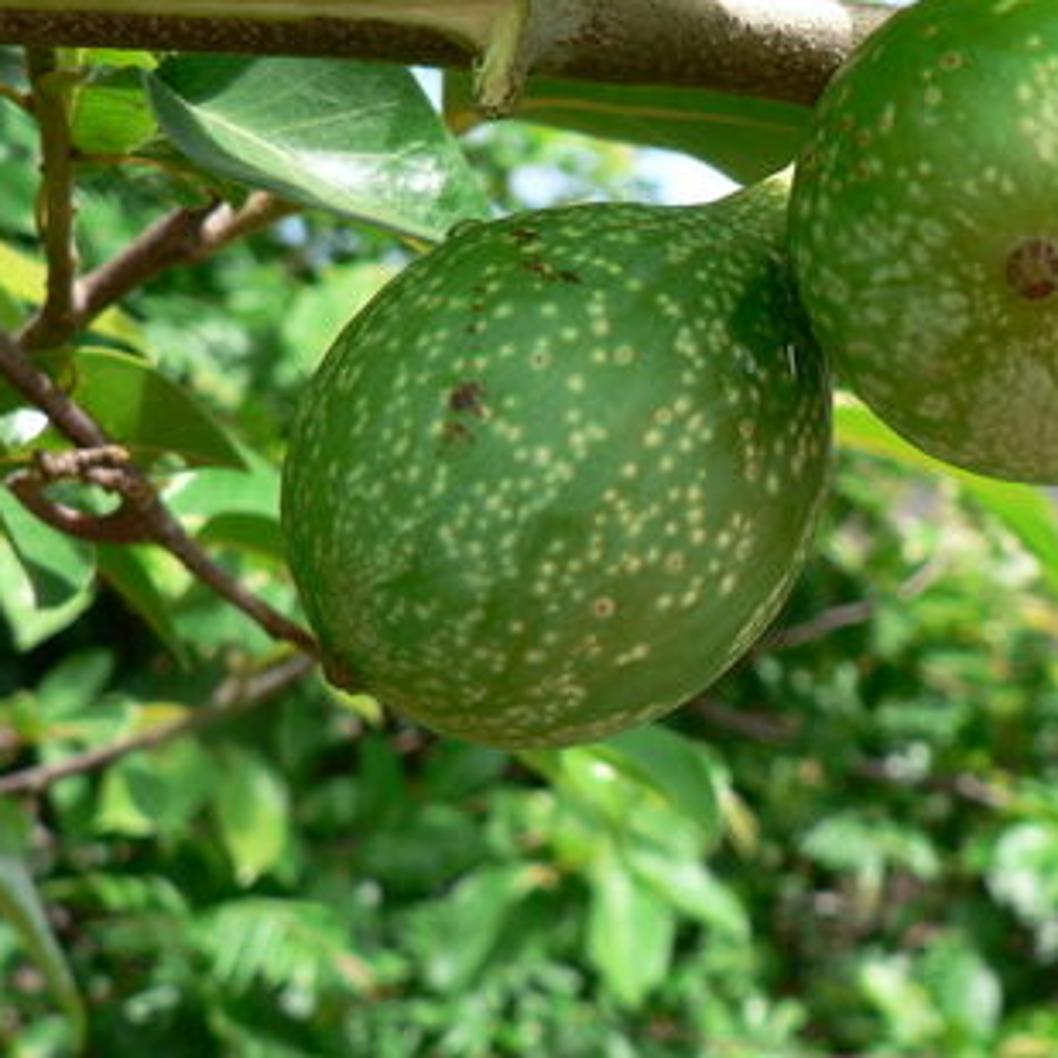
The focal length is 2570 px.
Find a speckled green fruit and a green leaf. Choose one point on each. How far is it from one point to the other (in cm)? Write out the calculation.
Speckled green fruit: at (563, 467), depth ≈ 21.3 cm
Green leaf: at (320, 138), depth ≈ 22.5 cm
Difference in the image plane ≈ 3.6 cm
Depth difference = 22.5 - 21.3 = 1.2 cm
Straight-line distance = sqrt(difference in the image plane^2 + depth difference^2) = sqrt(3.6^2 + 1.2^2) = 3.8 cm
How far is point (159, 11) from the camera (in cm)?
19.2
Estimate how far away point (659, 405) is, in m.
0.217
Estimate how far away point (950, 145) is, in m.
0.206
